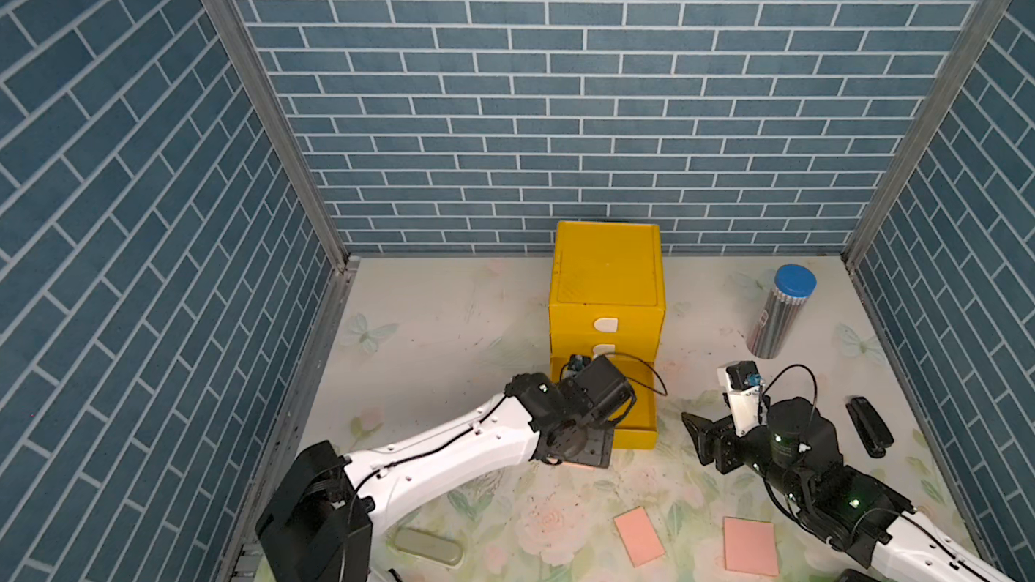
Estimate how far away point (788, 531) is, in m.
0.85
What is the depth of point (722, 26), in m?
0.88
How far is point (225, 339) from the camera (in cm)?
86.9
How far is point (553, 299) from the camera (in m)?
0.87
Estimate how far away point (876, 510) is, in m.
0.56
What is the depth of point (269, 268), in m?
0.99
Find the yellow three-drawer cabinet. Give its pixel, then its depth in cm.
(607, 298), 87.1 cm
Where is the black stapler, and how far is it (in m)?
(875, 436), 0.925 m
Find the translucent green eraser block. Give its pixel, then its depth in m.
(414, 543), 0.813 m
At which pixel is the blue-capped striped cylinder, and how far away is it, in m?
(775, 322), 0.982 m
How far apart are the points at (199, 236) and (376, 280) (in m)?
0.41
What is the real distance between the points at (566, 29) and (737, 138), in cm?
38.7
